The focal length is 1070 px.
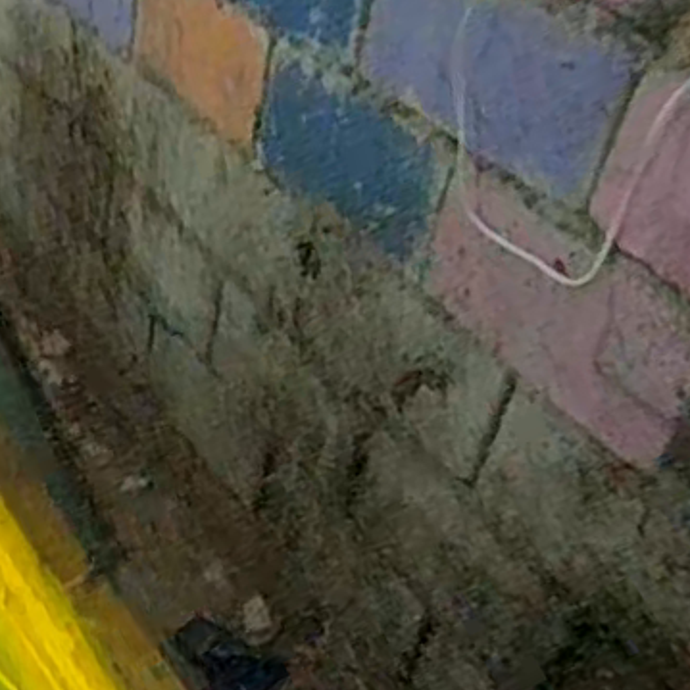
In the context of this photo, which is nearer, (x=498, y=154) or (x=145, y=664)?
(x=145, y=664)

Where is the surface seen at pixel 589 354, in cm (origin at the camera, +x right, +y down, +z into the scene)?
(27.6, 1.1, 124.0)

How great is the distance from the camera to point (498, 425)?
140.0 centimetres

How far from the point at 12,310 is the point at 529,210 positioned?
166.8 cm

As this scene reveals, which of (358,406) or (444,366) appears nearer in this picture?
(444,366)

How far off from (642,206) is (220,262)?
2.918 ft

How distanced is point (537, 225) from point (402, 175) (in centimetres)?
25.0

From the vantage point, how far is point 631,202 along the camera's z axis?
1.18 meters

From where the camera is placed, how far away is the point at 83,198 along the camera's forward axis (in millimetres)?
2251

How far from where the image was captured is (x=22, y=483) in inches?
26.28

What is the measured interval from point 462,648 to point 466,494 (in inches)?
9.69

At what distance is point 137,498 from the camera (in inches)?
82.96

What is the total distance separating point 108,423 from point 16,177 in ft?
2.23

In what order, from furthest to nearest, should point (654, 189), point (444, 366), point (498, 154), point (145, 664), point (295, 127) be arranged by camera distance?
point (295, 127) → point (444, 366) → point (498, 154) → point (654, 189) → point (145, 664)

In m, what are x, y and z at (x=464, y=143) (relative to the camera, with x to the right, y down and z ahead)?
(0.148, -0.251, 1.354)

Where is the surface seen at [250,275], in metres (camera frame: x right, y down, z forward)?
(-0.159, -0.116, 1.801)

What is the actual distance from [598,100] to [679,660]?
2.037 feet

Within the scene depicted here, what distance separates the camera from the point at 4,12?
240.3cm

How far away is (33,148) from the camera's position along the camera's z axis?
7.911 feet

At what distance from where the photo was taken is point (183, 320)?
6.503 ft

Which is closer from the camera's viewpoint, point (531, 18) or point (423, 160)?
point (531, 18)

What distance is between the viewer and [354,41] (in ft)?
4.88

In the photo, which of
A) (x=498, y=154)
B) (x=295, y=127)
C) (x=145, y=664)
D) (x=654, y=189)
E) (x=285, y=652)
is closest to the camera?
(x=145, y=664)
